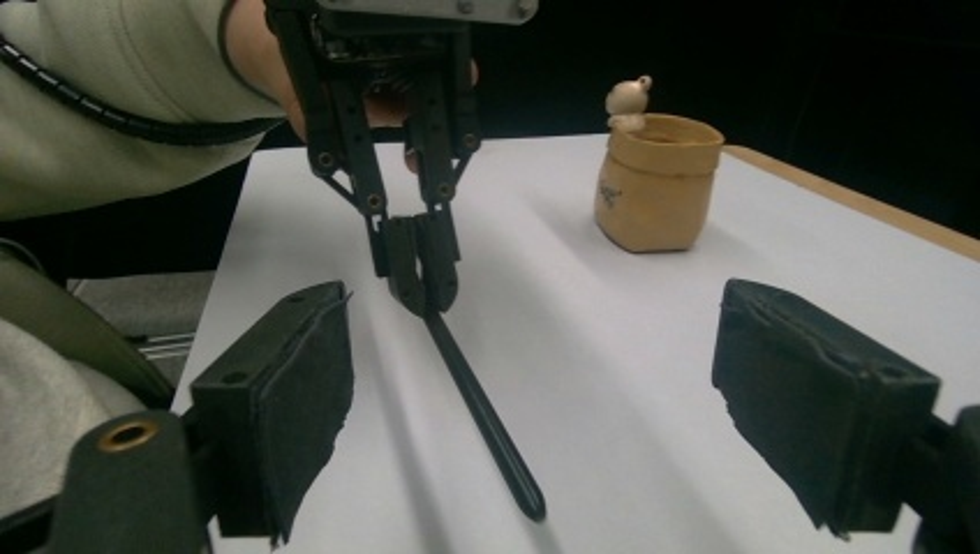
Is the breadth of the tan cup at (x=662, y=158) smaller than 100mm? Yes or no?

Yes

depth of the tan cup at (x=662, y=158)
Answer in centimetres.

It's about 30.6cm away.

